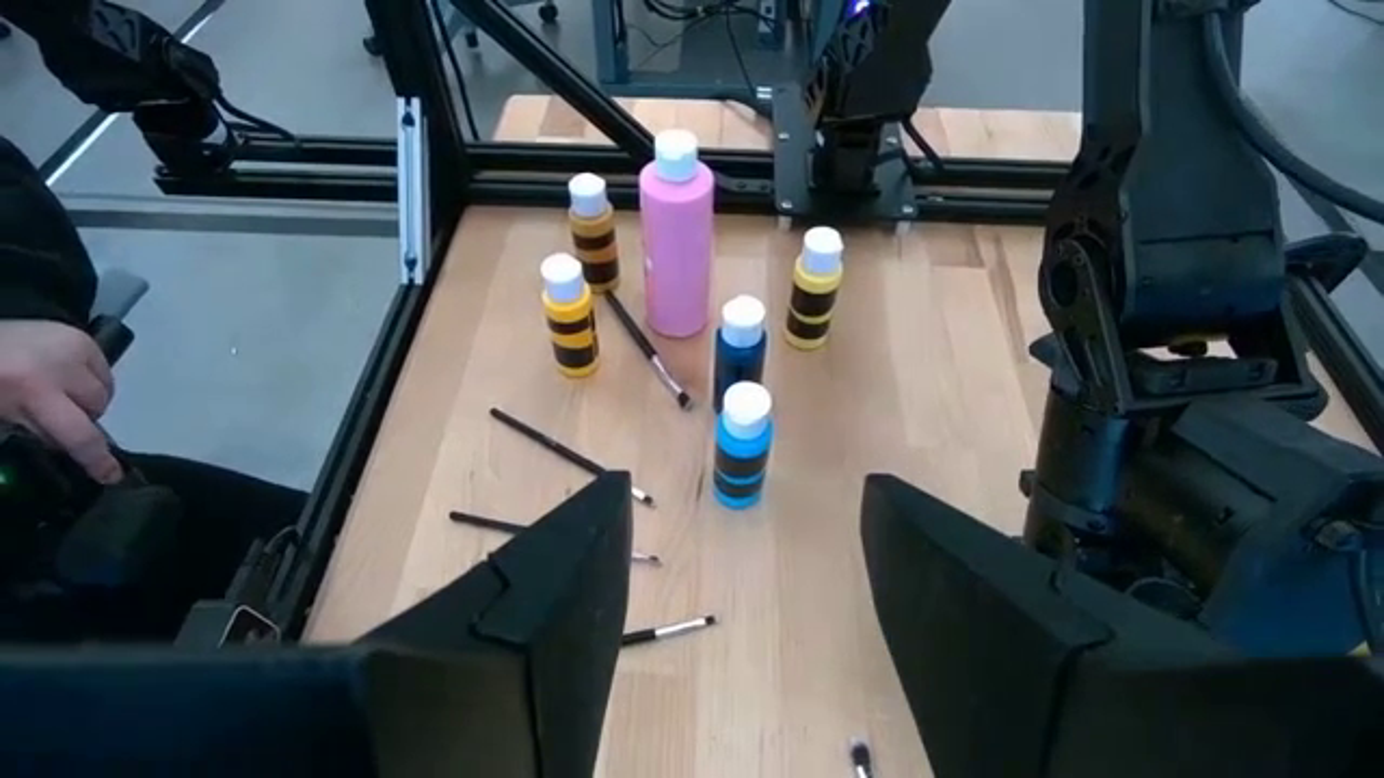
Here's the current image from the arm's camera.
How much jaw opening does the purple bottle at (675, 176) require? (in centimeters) Approx. 4.8 cm.
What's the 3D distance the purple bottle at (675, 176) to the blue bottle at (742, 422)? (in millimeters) Approx. 169 mm.
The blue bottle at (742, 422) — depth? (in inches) Approx. 15.7 in.
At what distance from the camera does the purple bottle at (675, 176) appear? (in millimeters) Approx. 453 mm.
